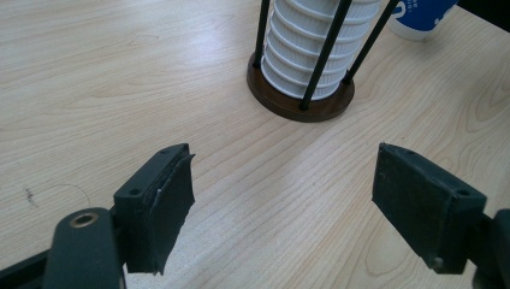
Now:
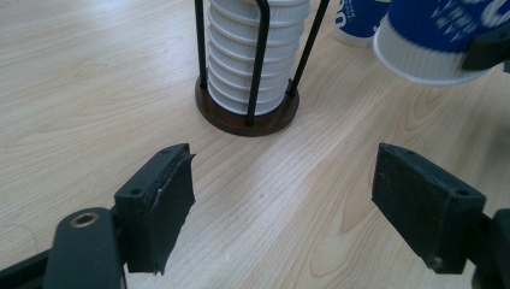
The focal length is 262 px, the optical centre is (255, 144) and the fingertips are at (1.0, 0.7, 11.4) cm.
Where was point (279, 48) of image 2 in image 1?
[352, 28]
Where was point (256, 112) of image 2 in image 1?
[313, 97]
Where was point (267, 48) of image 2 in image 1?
[340, 27]
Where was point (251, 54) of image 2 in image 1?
[322, 32]
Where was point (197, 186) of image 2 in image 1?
[246, 168]
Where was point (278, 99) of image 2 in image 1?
[334, 85]
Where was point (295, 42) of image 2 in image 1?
[368, 23]
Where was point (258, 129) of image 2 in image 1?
[311, 115]
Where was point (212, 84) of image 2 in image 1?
[268, 63]
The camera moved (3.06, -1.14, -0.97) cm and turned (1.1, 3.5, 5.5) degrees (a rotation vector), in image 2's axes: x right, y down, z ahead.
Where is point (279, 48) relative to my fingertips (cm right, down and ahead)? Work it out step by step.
Match in image 1: (352, 28)
Lens distortion: small
Without the rotation = (352, 28) rotated by (-1.1, -3.5, -5.5) degrees = (323, 28)
Parallax in x = 323 - 279 = 44 px
Pixels from centre = 323 - 255 = 68 px
Depth = (focal length * move right - pixels from centre * move ahead) / parallax = (262 * 3.06 - 68 * (-0.97)) / 44 = (801.72 - (-65.96)) / 44 = 867.68 / 44 = 19.7 cm
Right of the camera = (x - centre x) * depth / focal length = (279 - 255) * 19.7 / 262 = 1.8 cm
Down from the camera = (y - centre y) * depth / focal length = (48 - 144) * 19.7 / 262 = -7.2 cm
Offset = (right, down, depth) - fingertips = (1.8, -7.2, 19.7) - (1.0, 0.7, 11.4) = (0.8, -7.9, 8.3) cm
Between the fingers? no
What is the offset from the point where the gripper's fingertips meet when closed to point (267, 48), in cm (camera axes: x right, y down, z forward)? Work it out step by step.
Match in image 1: (340, 27)
Lens distortion: small
Without the rotation = (340, 27) rotated by (-1.1, -3.5, -5.5) degrees = (311, 28)
Parallax in x = 311 - 267 = 44 px
Pixels from centre = 311 - 255 = 56 px
Depth = (focal length * move right - pixels from centre * move ahead) / parallax = (262 * 3.06 - 56 * (-0.97)) / 44 = (801.72 - (-54.32)) / 44 = 856.04 / 44 = 19.5 cm
Right of the camera = (x - centre x) * depth / focal length = (267 - 255) * 19.5 / 262 = 0.9 cm
Down from the camera = (y - centre y) * depth / focal length = (48 - 144) * 19.5 / 262 = -7.1 cm
Offset = (right, down, depth) - fingertips = (0.9, -7.1, 19.5) - (1.0, 0.7, 11.4) = (-0.1, -7.8, 8.1) cm
Between the fingers? no
